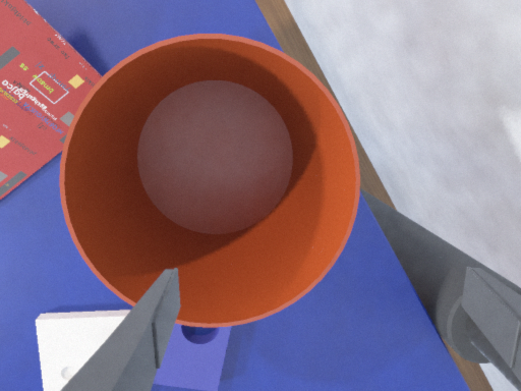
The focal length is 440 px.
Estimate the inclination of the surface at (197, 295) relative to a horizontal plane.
Roughly 87 degrees
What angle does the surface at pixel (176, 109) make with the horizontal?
Roughly 0 degrees
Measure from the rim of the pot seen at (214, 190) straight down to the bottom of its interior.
Roughly 13.9 cm
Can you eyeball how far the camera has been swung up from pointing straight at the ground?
Roughly 13 degrees
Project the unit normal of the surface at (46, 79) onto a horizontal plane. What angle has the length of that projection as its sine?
Roughly 37 degrees
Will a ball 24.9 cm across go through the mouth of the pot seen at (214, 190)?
No
